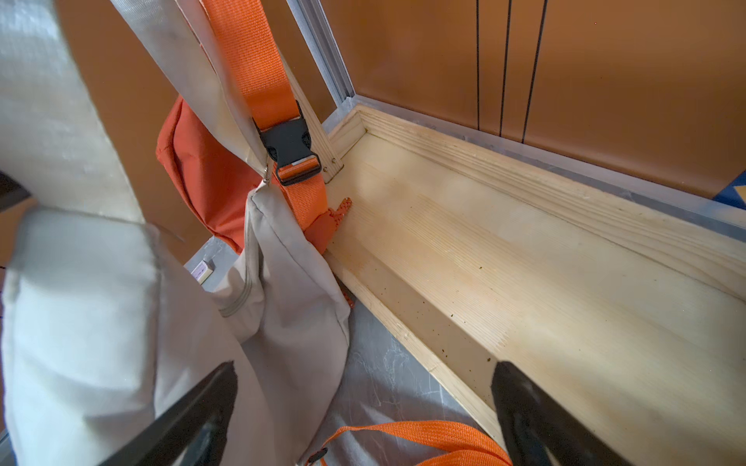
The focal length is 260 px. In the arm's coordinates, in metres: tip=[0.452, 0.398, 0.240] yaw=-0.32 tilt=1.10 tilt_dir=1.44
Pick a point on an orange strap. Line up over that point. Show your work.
Orange strap: pixel (470, 447)
Spot straight below the gripper: (438, 404)
Error right in the picture ~ 0.024 m
Error up in the picture ~ -0.030 m
Picture right, in the arm's axes = (cos(yaw), sin(yaw)) = (cos(-0.32), sin(-0.32)) = (0.949, -0.315)
Picture up, in the arm's axes = (-sin(yaw), cos(yaw)) = (0.315, 0.949)
Move = error right * picture right + error up * picture up = 0.024 * (0.949, -0.315) + (-0.030) * (0.315, 0.949) = (0.013, -0.036) m
Goal = tip + move = (0.452, 0.398) + (0.013, -0.036) = (0.465, 0.362) m
Length of the move = sqrt(0.013**2 + (-0.036)**2) = 0.038 m
Lined up before the move (within 0.02 m)? 0.038 >= 0.02, so no
